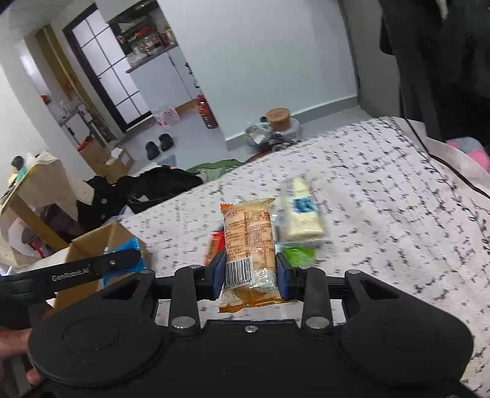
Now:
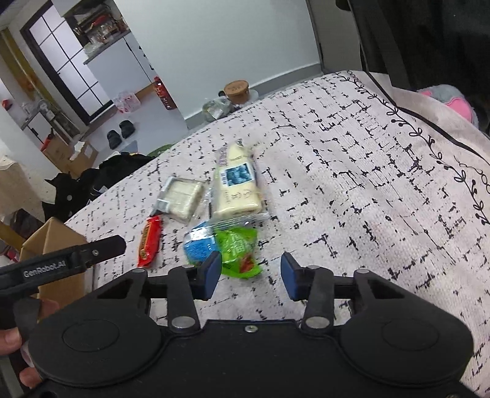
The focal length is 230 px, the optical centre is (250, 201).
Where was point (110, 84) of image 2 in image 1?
[151, 96]
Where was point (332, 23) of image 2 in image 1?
[370, 58]
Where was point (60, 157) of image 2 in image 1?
[95, 160]
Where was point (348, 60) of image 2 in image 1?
[385, 97]
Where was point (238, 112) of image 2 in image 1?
[295, 147]
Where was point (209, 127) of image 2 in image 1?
[269, 157]
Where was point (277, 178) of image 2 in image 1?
[332, 210]
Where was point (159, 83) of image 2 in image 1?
[202, 102]
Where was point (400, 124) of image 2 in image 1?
[431, 171]
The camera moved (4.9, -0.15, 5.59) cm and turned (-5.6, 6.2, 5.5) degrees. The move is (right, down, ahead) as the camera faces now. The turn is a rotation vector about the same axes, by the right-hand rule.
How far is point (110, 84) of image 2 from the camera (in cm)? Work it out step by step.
In image 1: (151, 96)
Lens distortion: too large to triangulate
Depth ≈ 186.4 cm
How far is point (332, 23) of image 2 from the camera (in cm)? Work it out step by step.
In image 1: (370, 58)
Lens distortion: too large to triangulate
Depth ≈ 84.7 cm
